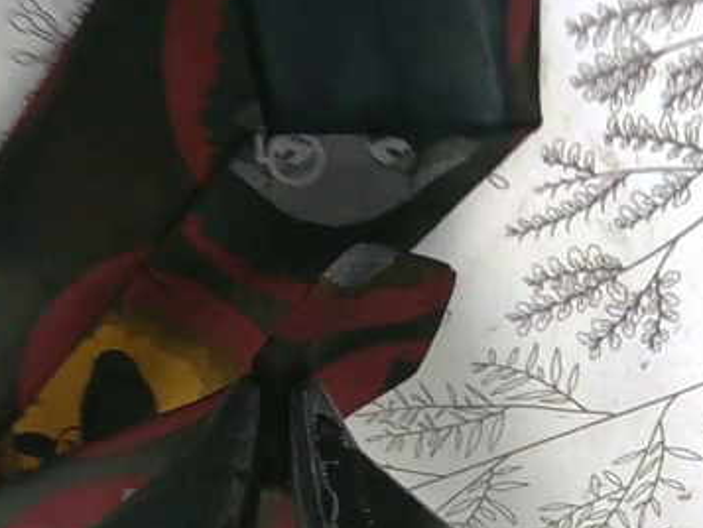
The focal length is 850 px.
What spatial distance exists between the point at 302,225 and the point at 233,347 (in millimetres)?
29

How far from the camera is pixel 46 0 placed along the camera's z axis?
0.512ft

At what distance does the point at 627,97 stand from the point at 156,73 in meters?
0.09

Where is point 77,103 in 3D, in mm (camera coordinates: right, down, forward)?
(-53, -31, 161)

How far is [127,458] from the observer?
0.18m

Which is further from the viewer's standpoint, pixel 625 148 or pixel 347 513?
pixel 625 148

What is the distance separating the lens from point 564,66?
167mm

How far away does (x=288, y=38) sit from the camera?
0.16 metres

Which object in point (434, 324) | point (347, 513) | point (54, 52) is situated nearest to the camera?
point (347, 513)

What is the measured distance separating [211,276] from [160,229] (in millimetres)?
14

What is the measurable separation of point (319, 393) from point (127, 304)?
0.06 meters

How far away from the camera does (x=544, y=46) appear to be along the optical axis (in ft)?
0.54

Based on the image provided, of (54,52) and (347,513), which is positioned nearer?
(347,513)

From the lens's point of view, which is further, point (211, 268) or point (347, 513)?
point (211, 268)

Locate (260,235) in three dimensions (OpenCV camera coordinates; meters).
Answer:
(-0.019, -0.006, 0.173)

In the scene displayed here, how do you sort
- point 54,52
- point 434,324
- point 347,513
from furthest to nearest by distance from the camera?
point 434,324 > point 54,52 > point 347,513

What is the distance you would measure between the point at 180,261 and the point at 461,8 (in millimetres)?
73

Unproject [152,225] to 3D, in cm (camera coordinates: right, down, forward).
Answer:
(-4.1, -0.8, 17.2)

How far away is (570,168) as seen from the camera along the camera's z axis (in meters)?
0.17

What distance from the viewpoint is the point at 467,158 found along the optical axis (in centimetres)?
17.0

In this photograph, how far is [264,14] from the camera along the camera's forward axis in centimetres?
15.8

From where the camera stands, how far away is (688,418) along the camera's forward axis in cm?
19.4

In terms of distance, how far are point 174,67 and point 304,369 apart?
6.2 cm
